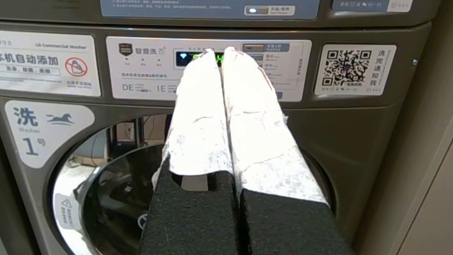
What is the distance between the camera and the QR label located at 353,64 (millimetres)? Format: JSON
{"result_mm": 589}
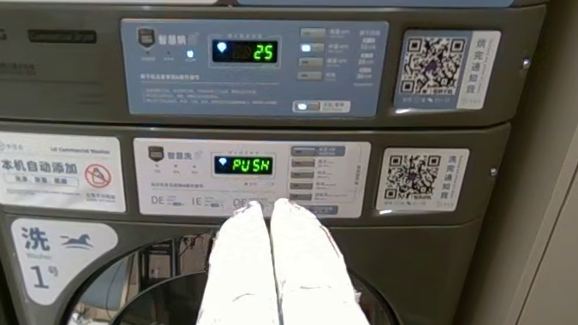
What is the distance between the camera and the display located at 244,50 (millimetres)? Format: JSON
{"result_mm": 602}
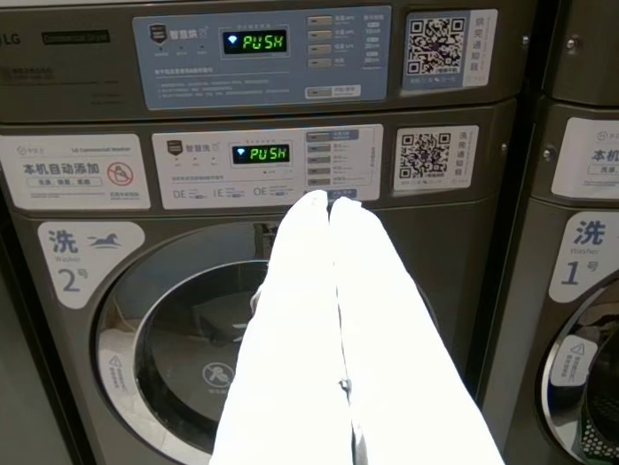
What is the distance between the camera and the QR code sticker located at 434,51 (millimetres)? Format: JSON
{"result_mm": 665}
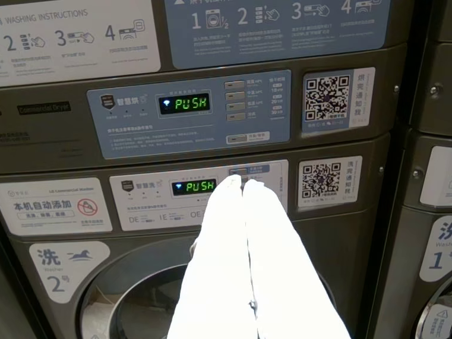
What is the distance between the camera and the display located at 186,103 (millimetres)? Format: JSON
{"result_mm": 553}
